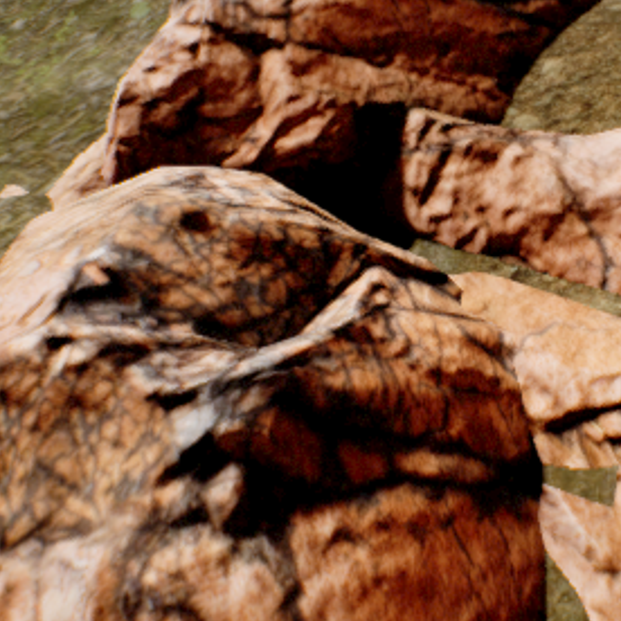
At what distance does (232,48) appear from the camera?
20697mm

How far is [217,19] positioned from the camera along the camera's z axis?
20885 mm

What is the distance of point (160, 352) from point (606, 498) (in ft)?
27.0

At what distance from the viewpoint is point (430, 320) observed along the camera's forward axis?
1431 centimetres

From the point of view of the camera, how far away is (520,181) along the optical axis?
17.0 meters

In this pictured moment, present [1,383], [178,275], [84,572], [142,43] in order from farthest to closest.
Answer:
[142,43] > [178,275] > [1,383] > [84,572]

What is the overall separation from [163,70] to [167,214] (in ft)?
26.8

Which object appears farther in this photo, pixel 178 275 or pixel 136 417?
pixel 178 275

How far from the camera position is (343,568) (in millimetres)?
10884

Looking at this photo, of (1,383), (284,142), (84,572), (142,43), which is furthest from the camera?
(142,43)

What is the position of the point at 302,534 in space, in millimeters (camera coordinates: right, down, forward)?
(6, 3051, 10934)

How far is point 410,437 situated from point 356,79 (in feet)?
36.2

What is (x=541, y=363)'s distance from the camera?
14.7m

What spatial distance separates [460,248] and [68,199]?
14.2m

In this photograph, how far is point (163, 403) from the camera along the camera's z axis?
11666 millimetres

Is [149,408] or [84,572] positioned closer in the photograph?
[84,572]

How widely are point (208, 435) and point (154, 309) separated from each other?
3.06m

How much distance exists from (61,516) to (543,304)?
9.94m

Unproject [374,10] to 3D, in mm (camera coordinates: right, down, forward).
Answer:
(1831, -8827, 20224)

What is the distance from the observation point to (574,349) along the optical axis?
14.5 meters

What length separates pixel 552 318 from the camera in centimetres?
1523

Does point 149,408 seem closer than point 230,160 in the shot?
Yes

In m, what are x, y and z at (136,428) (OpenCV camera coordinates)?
(-2.38, 1.61, 11.62)
